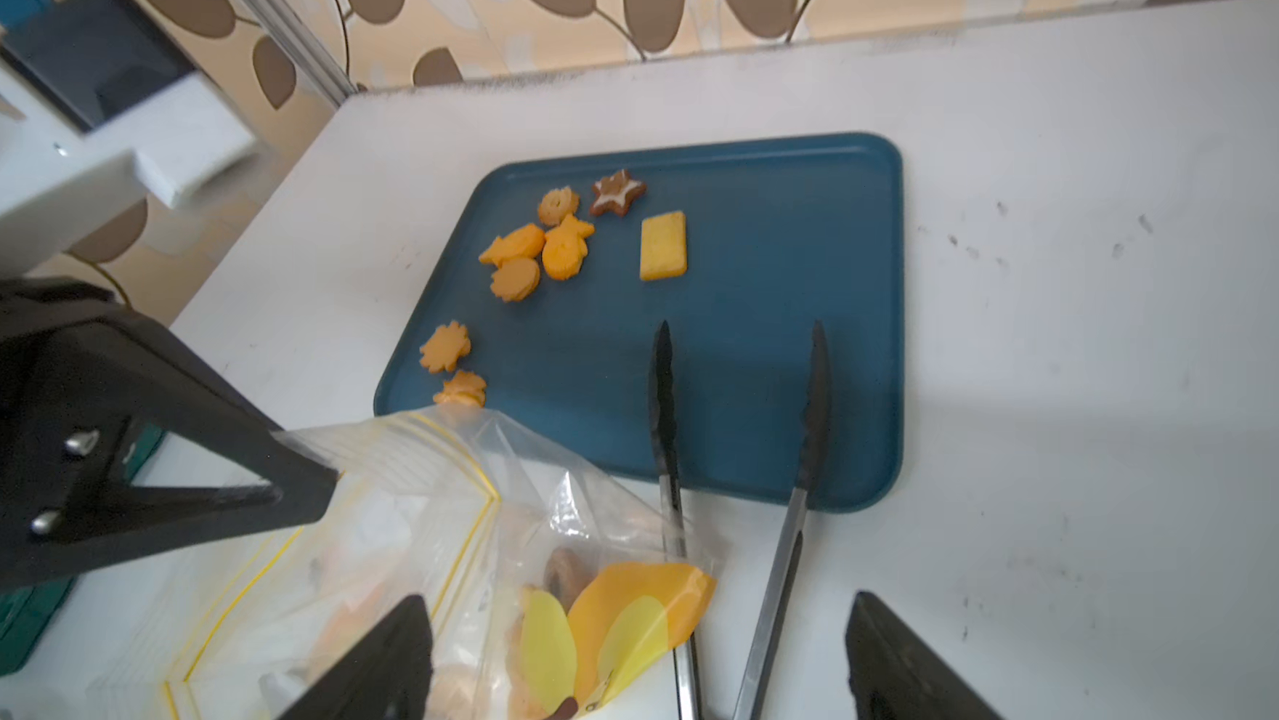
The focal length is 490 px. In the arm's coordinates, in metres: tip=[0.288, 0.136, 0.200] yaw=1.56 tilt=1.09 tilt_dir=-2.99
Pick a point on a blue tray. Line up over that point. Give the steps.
Blue tray: pixel (791, 280)
Spot straight below the gripper: (744, 674)
Error right in the image ≈ 0.060 m
Error up in the image ≈ 0.216 m
Image right, in the arm's axes = (cos(yaw), sin(yaw)) = (cos(1.56), sin(1.56)) = (0.011, 1.000)
Image up, in the arm's axes = (-sin(yaw), cos(yaw)) = (-1.000, 0.011)
Move = error right × image right + error up × image up = 0.060 × (0.011, 1.000) + 0.216 × (-1.000, 0.011) = (-0.215, 0.062) m
Target = tip + move = (0.288, 0.136) + (-0.215, 0.062) = (0.073, 0.198) m
Distance to move = √((-0.215)² + 0.062²) = 0.224 m
Lined up before moving (within 0.02 m)? 0.224 ≥ 0.02, so no
